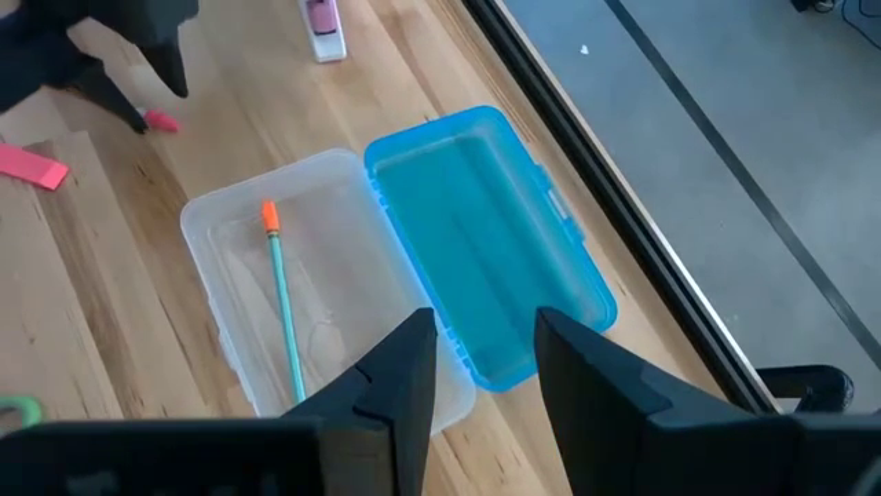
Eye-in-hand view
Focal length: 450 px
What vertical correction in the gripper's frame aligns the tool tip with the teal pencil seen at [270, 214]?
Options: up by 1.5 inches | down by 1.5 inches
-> down by 1.5 inches
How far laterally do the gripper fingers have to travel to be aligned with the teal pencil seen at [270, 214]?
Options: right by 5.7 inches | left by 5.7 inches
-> left by 5.7 inches
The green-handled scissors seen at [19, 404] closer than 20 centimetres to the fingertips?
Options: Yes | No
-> No
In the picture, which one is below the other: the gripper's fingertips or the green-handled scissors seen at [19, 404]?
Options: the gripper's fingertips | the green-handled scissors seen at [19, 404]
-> the green-handled scissors seen at [19, 404]
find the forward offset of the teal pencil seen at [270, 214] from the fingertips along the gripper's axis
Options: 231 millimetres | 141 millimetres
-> 231 millimetres
